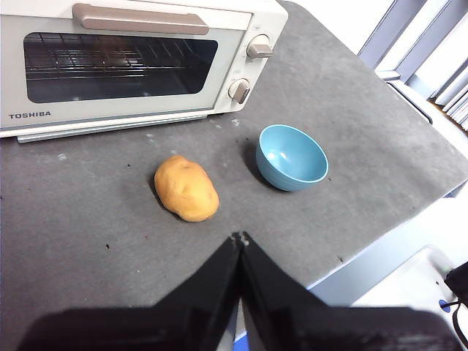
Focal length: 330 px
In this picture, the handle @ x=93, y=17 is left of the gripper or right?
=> left
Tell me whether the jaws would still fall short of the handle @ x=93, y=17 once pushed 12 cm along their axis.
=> yes
